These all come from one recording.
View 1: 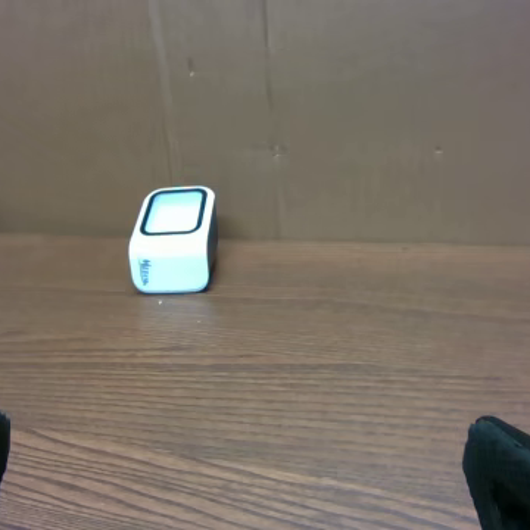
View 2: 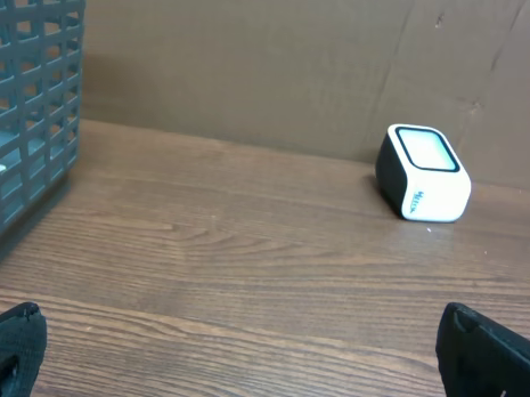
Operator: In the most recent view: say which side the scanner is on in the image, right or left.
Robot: Right.
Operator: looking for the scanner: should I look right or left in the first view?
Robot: Left.
